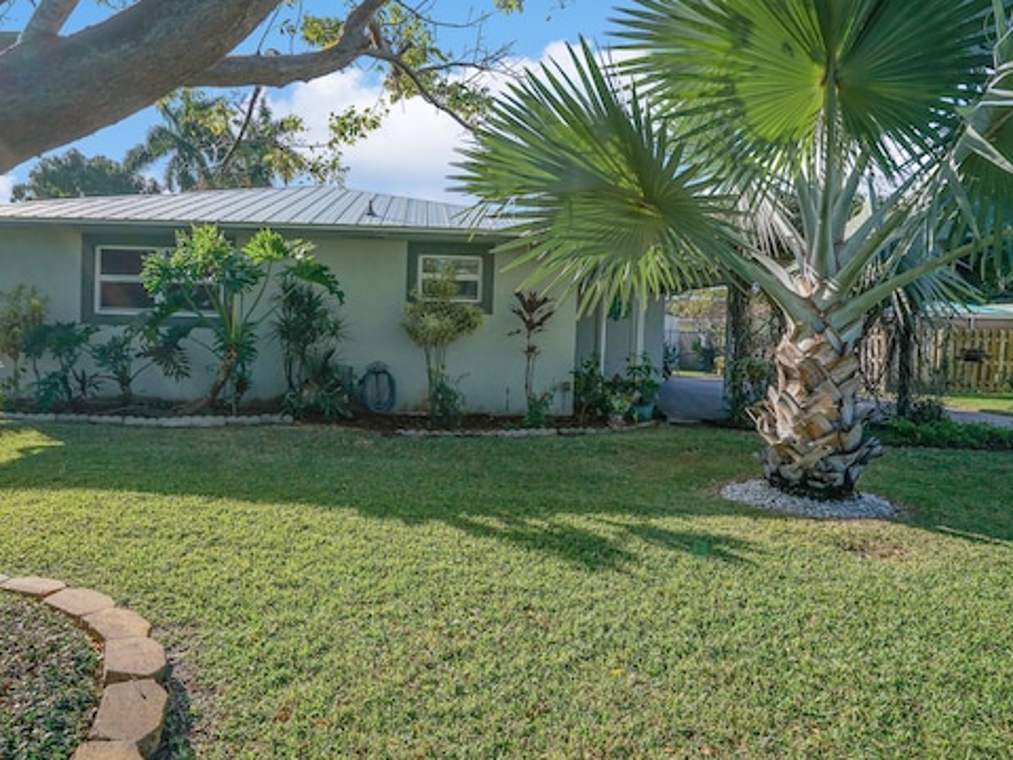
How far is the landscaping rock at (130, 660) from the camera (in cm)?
286.5
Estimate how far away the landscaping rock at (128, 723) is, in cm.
249.8
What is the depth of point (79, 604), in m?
3.410
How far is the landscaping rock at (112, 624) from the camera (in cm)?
319.9
